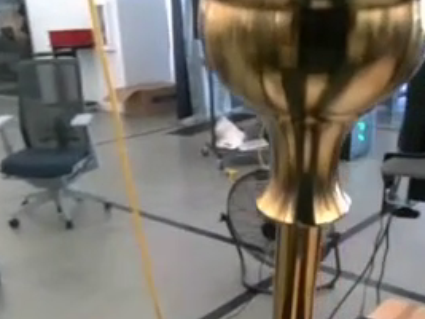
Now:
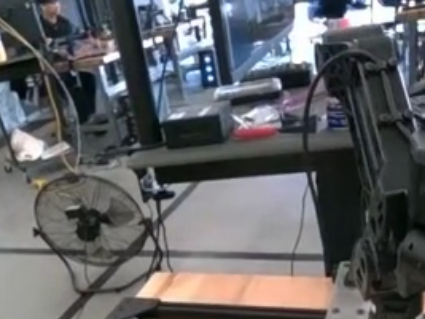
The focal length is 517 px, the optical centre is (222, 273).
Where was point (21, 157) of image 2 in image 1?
[220, 143]
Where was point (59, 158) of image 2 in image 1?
[255, 153]
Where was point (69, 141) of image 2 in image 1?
[267, 139]
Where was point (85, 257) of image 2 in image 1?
[261, 254]
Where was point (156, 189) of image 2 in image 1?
[401, 203]
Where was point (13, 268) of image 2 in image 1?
[189, 246]
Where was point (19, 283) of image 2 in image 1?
[191, 261]
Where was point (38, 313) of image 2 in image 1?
[203, 295]
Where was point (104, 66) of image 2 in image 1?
hidden
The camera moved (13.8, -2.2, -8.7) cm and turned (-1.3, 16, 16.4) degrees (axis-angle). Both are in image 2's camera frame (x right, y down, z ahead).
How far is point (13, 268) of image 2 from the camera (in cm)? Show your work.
Match in image 1: (189, 246)
Lens distortion: small
Corrected for the turn = (189, 246) rotated by (1.3, -16, -16.4) degrees = (31, 265)
Parallax in x = 31 − 13 = 18 px
Pixels from centre = 31 − 222 = -191 px
Depth = (focal length × move right − pixels from centre × move ahead) / parallax = (517 × 13.8 − (-191) × (-8.7)) / 18 = (7134.6 − 1661.7) / 18 = 5472.9 / 18 = 304.0 cm
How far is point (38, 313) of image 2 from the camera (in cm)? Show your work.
Match in image 1: (203, 295)
Lens distortion: small
Corrected for the turn = (203, 295) rotated by (1.3, -16, -16.4) degrees = (61, 310)
Parallax in x = 61 − 38 = 23 px
Pixels from centre = 61 − 222 = -161 px
Depth = (focal length × move right − pixels from centre × move ahead) / parallax = (517 × 13.8 − (-161) × (-8.7)) / 23 = (7134.6 − 1400.7) / 23 = 5733.9 / 23 = 249.3 cm
